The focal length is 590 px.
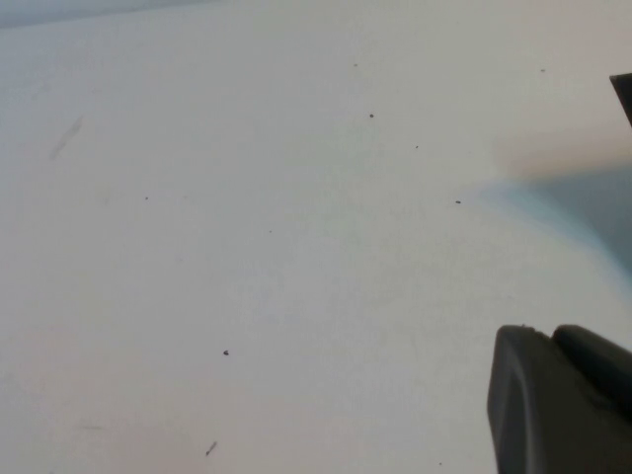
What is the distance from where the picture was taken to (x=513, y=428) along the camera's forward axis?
9.8 cm

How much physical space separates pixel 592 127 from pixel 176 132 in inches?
10.25

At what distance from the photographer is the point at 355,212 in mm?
331

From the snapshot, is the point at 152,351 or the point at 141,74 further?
the point at 141,74

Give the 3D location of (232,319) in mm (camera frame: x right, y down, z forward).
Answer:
(-39, 37, 293)

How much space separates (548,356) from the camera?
96 millimetres

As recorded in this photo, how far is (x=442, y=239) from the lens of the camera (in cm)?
30.9

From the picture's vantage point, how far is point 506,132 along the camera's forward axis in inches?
14.18

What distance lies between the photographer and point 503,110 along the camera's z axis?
14.78 inches

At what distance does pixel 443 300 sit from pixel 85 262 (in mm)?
195

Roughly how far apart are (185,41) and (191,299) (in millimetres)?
263

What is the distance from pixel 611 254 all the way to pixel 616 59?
0.582 feet

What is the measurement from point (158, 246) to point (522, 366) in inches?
10.57

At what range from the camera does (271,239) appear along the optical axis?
1.069 ft

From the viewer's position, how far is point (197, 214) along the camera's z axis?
0.346 meters

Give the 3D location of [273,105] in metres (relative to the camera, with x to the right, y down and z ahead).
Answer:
(-0.027, -0.096, 0.409)

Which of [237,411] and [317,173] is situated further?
[317,173]

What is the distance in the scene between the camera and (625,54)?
1.311 ft

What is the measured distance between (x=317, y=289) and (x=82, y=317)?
0.122m

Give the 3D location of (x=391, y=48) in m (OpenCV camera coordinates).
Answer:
(0.058, -0.144, 0.440)
